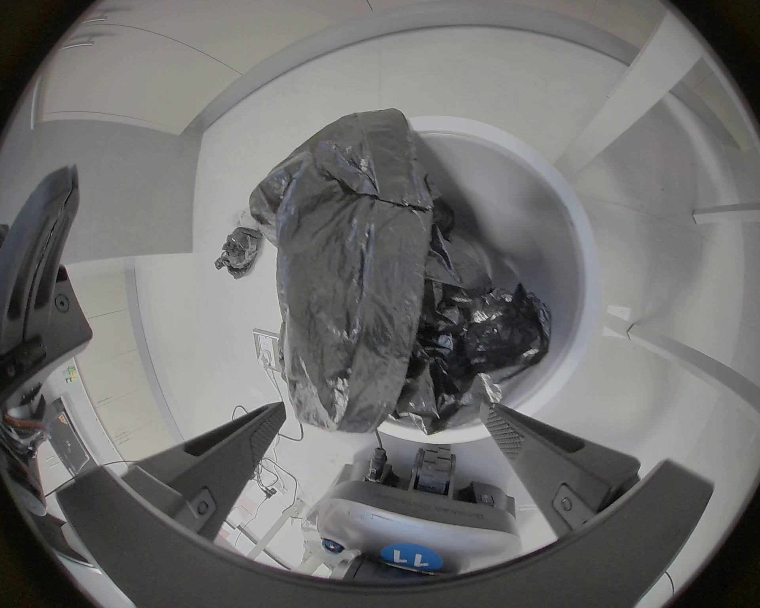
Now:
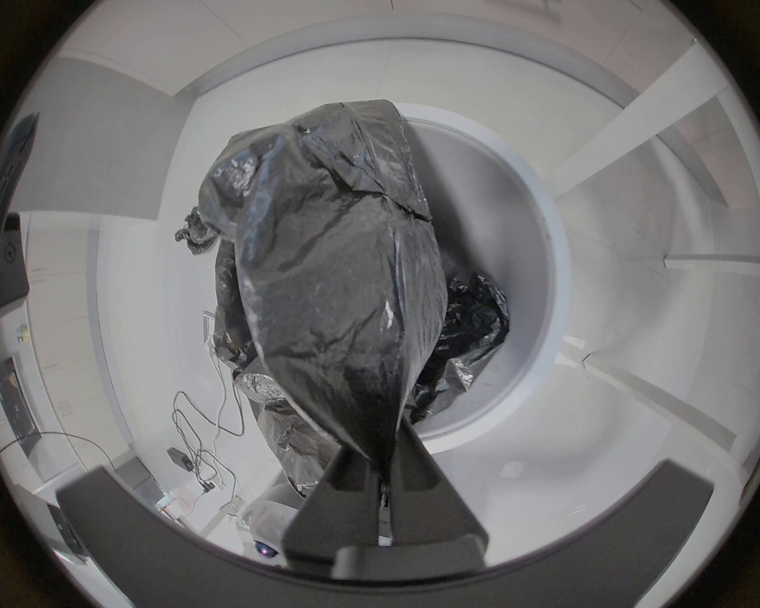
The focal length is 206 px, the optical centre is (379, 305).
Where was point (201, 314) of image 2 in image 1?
[251, 332]
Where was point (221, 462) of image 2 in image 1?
[281, 467]
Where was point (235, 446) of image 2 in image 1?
[294, 450]
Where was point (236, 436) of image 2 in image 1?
[296, 441]
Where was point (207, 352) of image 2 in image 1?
[261, 367]
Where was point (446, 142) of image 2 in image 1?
[457, 144]
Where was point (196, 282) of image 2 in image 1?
[242, 304]
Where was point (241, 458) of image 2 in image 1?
[301, 462]
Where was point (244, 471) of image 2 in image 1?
[304, 473]
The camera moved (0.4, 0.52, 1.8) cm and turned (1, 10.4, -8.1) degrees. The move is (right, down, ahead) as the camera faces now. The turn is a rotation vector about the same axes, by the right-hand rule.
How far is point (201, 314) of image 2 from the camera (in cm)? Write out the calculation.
Match in image 1: (251, 332)
Lens distortion: too large to triangulate
Estimated depth ≈ 46.5 cm
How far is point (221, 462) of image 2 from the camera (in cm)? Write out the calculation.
Match in image 1: (281, 467)
Lens distortion: too large to triangulate
Estimated depth ≈ 54.3 cm
